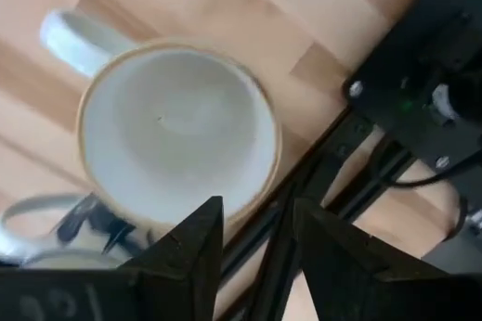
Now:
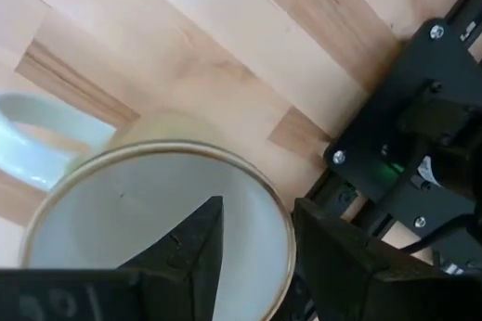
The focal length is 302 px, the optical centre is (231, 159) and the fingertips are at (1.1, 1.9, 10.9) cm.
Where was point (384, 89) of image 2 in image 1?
[408, 18]
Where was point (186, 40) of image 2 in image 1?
out of view
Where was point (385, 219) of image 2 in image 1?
[405, 157]
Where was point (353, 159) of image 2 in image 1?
[371, 93]
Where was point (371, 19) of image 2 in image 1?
out of view
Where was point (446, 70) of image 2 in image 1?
out of view
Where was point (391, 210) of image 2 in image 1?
[411, 147]
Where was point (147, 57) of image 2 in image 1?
out of view
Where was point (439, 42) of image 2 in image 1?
out of view
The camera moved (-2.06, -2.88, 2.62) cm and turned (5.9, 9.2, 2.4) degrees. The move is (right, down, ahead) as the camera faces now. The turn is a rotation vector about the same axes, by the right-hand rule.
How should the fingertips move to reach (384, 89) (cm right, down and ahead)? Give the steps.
In image 1: (408, 18)
Lens distortion: small
Corrected for the turn = (408, 18) rotated by (-5.9, -9.2, -2.4) degrees = (338, 57)
Parallax in x = 338 − 384 = -46 px
Pixels from centre = 338 − 231 = 107 px
Depth = (focal length × move right − pixels from centre × move ahead) / parallax = (302 × (-2.06) − 107 × 2.62) / (-46) = (-622.12 − 280.34) / (-46) = -902.46 / (-46) = 19.6 cm
Right of the camera = (x − centre x) × depth / focal length = (384 − 231) × 19.6 / 302 = 9.9 cm
Down from the camera = (y − centre y) × depth / focal length = (89 − 159) × 19.6 / 302 = -4.5 cm
From the fingertips = (right, down, depth) − fingertips = (9.9, -4.5, 19.6) − (1.1, 1.9, 10.9) = (8.8, -6.4, 8.7) cm
Is that point where the fingertips would close? no
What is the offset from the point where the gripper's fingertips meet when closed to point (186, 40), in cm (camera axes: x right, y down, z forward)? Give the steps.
In image 1: out of view, so can't triangulate
Depth ≈ 17.9 cm
Right of the camera = (x − centre x) × depth / focal length = (186 − 231) × 17.9 / 302 = -2.7 cm
Down from the camera = (y − centre y) × depth / focal length = (40 − 159) × 17.9 / 302 = -7.1 cm
From the fingertips = (right, down, depth) − fingertips = (-2.7, -7.1, 17.9) − (1.1, 1.9, 10.9) = (-3.8, -9.0, 7.0) cm
Is that point where the fingertips would close? no
